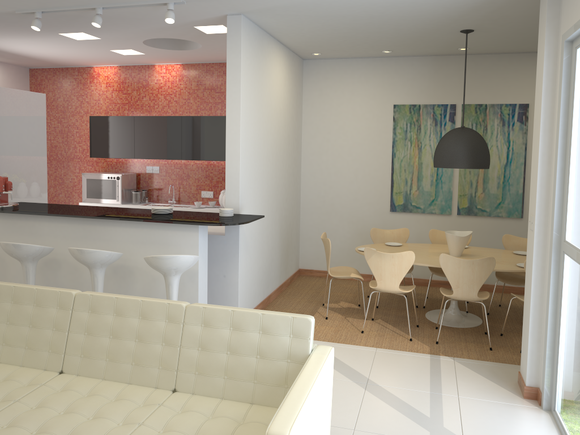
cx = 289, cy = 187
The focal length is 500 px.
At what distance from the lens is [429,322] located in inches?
219

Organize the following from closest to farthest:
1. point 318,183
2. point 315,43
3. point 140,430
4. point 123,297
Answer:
point 140,430 < point 123,297 < point 315,43 < point 318,183

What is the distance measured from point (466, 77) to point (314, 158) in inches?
92.9

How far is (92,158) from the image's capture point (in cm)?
839

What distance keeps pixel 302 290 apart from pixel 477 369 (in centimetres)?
278

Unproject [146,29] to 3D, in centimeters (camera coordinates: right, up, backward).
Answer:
(-162, 179, -567)

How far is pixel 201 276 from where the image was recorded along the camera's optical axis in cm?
461

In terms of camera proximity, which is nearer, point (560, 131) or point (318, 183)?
point (560, 131)

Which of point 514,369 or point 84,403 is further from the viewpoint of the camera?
point 514,369

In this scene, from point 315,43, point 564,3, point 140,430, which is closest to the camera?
point 140,430

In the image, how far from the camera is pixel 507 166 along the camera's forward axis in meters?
6.64

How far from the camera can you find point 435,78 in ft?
22.4

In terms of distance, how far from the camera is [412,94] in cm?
693

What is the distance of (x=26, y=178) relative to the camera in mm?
6087

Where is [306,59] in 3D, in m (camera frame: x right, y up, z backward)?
(0.24, 1.88, -7.31)

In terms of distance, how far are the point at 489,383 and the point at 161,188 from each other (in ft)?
18.6

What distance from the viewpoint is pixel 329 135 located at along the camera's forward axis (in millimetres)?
7282

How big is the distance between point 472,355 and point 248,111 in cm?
321

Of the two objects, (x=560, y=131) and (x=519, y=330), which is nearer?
(x=560, y=131)

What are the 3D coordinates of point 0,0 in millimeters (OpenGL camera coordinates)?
(-2669, 1732, -4629)

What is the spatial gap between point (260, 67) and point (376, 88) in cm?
219

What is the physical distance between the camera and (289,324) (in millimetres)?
2832

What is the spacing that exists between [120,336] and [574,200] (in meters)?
3.05
